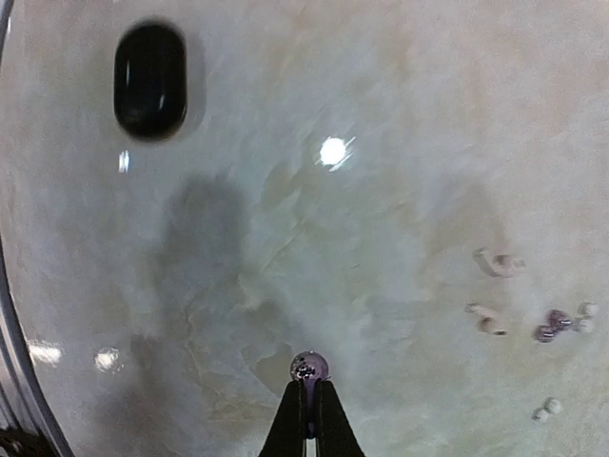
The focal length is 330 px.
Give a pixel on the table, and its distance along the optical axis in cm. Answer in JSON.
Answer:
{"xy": [408, 171], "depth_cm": 17.5}

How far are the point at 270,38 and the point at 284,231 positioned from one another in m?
0.108

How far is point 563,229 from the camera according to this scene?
0.631 feet

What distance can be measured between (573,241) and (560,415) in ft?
0.641

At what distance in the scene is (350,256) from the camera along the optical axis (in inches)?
7.04

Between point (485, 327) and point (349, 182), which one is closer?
point (349, 182)

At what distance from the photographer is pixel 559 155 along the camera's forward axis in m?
0.184

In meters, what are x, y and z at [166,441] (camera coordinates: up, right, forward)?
(-0.156, -0.101, 0.186)

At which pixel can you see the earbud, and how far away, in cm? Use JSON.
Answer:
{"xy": [307, 364], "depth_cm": 9.7}

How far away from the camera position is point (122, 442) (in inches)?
7.24

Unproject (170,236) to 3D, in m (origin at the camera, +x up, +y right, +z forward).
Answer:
(-0.005, -0.074, 0.168)

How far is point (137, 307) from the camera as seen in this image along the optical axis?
17.1cm

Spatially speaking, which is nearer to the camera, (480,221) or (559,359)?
(480,221)

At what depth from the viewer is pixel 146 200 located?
16.4 cm

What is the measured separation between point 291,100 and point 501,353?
0.227 meters

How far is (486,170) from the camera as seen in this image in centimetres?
18.0

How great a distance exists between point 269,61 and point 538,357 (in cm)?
29.3

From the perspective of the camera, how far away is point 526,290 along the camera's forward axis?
0.639 ft

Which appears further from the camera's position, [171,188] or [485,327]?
[485,327]
